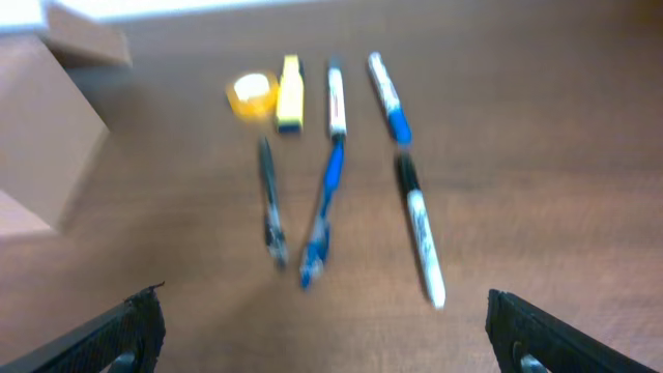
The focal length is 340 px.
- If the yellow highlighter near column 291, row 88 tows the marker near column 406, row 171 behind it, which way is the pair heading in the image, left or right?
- Left
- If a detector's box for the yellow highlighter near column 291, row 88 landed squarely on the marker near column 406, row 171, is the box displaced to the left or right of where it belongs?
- Right
